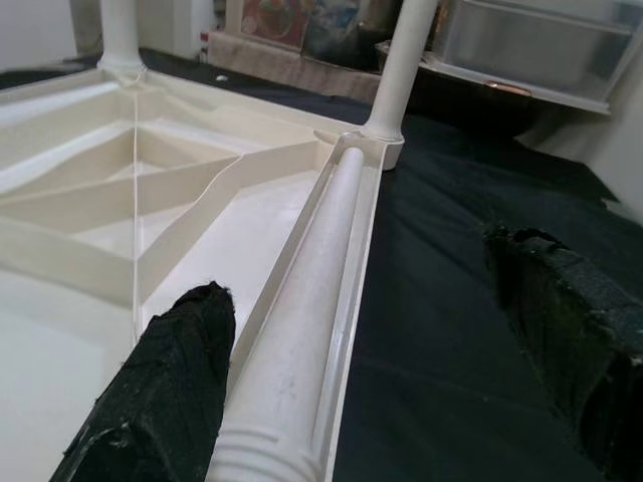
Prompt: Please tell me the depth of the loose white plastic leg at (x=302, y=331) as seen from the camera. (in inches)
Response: 7.3 inches.

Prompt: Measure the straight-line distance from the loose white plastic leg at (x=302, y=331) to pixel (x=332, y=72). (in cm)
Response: 91.4 centimetres.

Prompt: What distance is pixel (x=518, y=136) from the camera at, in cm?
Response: 69.5 centimetres.

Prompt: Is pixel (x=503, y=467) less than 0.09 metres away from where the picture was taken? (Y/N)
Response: N.

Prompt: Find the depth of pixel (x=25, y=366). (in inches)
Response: 7.0 inches.

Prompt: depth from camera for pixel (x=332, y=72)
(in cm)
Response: 98.5 centimetres.

